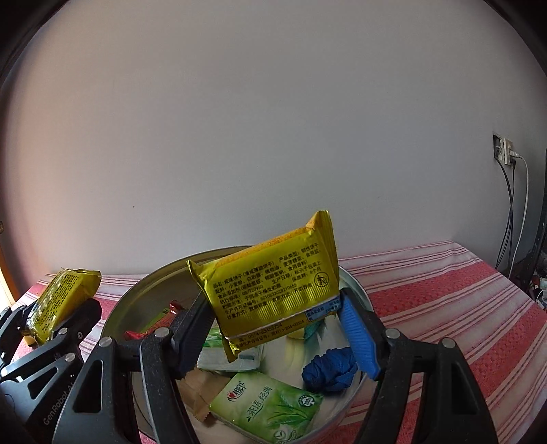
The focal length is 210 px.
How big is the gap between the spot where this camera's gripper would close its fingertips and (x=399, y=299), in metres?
0.24

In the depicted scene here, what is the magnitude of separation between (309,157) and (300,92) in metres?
0.11

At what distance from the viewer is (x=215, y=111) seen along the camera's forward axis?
0.945 feet

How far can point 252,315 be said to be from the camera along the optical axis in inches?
3.93

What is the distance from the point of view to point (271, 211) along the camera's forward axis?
36.6 centimetres

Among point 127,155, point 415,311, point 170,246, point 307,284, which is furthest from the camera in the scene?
point 170,246

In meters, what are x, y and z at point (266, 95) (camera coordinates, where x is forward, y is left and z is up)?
(0.283, 0.016, 0.214)

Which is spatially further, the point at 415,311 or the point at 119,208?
the point at 119,208

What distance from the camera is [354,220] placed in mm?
380

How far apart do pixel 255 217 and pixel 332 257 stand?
274 mm

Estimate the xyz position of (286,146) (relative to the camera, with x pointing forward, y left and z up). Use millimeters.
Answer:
(321, -16, 138)

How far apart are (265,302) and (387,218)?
0.36 m

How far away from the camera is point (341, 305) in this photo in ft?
0.35

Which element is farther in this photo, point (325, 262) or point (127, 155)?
point (127, 155)

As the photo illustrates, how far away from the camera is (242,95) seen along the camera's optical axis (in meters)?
0.28

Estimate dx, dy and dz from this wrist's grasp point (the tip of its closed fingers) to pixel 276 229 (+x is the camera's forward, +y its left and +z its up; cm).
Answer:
(25.0, 0.1, 4.2)

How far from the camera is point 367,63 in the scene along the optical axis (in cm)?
25.5

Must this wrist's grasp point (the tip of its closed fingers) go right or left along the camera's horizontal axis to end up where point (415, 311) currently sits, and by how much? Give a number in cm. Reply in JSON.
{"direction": "right", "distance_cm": 19.4}

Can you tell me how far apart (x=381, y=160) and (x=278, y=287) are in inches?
13.18

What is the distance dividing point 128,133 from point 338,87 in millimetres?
374

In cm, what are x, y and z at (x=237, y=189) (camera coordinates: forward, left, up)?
(34.8, 6.6, 7.2)

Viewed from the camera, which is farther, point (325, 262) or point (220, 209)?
point (220, 209)

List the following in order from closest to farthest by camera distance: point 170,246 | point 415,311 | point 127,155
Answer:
1. point 415,311
2. point 127,155
3. point 170,246

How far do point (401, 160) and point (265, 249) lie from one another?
1.177 ft

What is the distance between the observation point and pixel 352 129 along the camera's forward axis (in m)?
0.31

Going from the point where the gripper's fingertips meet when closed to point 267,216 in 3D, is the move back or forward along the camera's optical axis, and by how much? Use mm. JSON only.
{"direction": "forward", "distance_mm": 240}

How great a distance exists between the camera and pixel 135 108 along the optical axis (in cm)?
26.7
